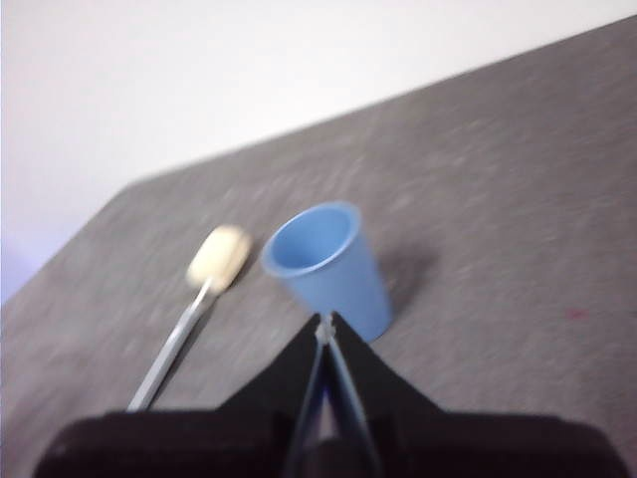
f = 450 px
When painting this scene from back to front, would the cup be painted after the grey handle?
yes
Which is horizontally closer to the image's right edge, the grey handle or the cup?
the cup
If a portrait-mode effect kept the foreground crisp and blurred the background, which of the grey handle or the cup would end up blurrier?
the grey handle
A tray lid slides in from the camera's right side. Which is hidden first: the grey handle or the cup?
the cup
